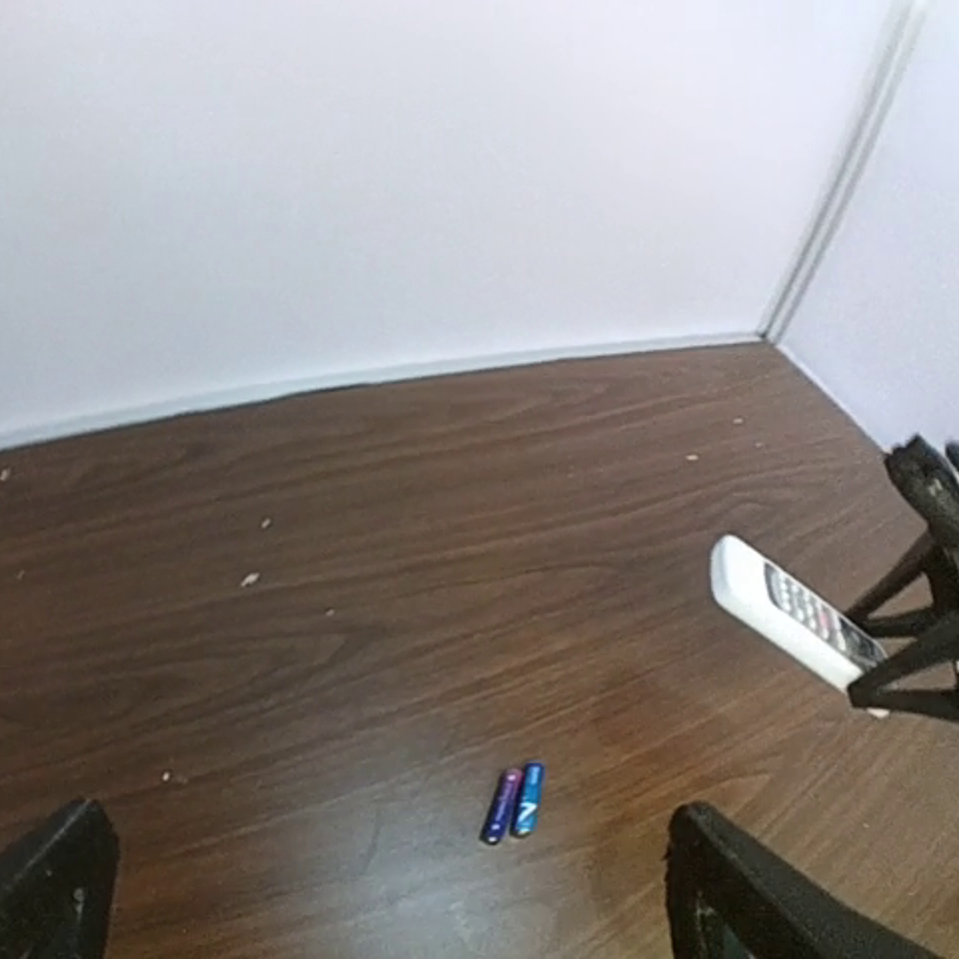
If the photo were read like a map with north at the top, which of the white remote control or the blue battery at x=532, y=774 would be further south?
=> The blue battery
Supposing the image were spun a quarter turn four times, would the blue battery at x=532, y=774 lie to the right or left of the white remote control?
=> Left
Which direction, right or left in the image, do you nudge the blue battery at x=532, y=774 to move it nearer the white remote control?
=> Right
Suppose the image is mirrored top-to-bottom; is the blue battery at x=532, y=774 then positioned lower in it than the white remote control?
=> No
